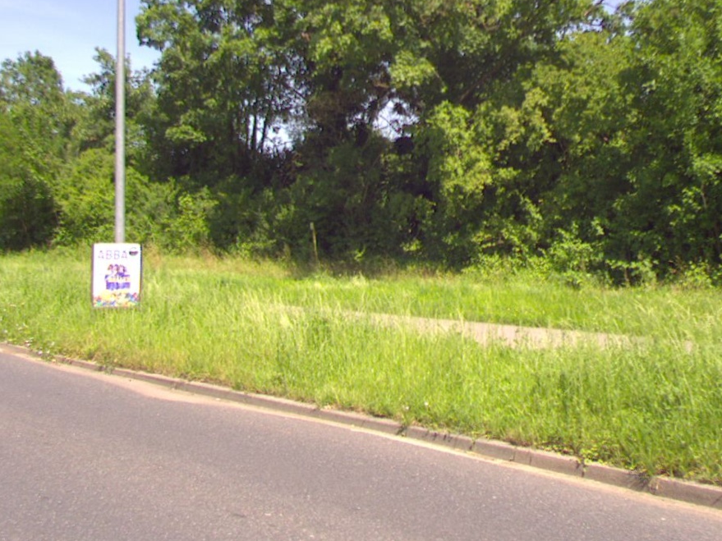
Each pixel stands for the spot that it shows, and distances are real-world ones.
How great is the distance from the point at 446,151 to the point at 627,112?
215 inches

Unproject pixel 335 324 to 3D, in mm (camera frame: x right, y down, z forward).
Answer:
(-247, 523, 8236)

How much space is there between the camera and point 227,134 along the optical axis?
116 ft

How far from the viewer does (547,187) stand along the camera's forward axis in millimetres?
20430

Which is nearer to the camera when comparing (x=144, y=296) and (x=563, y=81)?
(x=144, y=296)

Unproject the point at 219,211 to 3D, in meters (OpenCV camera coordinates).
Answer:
(-5.46, -2.23, 31.87)

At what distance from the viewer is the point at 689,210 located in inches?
676

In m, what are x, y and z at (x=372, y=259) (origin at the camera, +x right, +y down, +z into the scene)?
(0.38, -0.35, 25.13)

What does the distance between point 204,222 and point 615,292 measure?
18.9m

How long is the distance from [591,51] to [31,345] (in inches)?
552

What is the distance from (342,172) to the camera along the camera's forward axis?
26.8 m

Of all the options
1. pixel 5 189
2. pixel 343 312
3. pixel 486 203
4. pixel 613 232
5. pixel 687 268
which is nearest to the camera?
pixel 343 312

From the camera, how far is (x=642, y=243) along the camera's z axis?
60.3 feet

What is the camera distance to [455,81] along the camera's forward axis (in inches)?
954

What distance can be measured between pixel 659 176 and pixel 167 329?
12362 mm

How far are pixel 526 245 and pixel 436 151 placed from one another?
384 cm

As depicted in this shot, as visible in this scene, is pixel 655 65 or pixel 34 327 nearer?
pixel 34 327

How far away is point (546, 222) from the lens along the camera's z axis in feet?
67.1

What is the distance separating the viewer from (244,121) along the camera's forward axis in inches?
1502

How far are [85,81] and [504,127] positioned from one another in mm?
30800

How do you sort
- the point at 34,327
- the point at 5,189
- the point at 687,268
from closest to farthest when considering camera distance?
1. the point at 34,327
2. the point at 687,268
3. the point at 5,189

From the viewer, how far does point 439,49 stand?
23856mm

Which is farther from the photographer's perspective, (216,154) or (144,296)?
(216,154)
